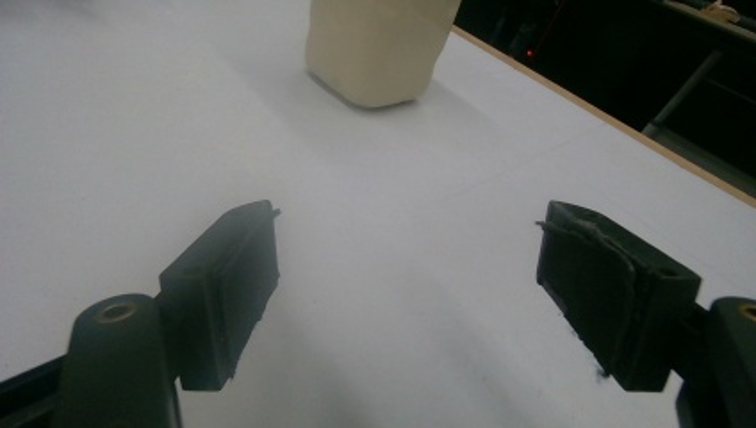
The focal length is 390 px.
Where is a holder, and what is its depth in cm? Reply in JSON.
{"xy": [378, 49], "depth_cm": 24.6}
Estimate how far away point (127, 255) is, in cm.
14.8
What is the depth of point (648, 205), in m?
0.29
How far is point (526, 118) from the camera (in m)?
0.35
